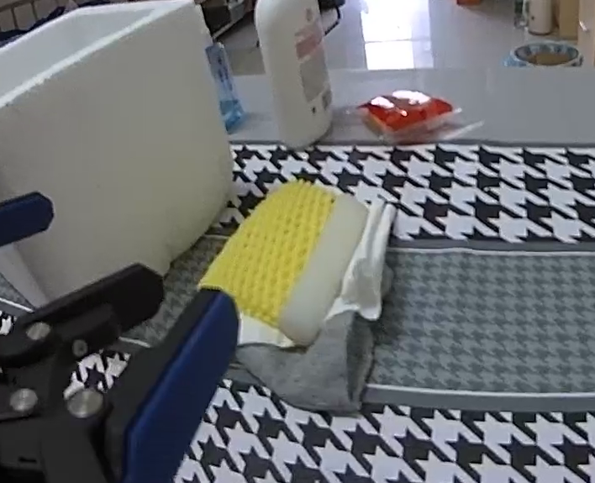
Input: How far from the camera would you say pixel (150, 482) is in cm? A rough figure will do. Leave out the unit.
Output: 8
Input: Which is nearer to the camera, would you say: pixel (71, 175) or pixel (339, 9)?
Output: pixel (71, 175)
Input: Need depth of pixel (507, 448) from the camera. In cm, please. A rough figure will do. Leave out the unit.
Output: 21
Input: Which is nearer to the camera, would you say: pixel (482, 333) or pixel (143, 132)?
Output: pixel (482, 333)
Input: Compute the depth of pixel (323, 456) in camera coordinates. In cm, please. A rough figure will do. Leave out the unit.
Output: 23
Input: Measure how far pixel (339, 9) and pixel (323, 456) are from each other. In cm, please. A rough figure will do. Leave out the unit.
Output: 354
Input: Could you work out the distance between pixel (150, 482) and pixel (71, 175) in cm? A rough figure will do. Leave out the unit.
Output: 23
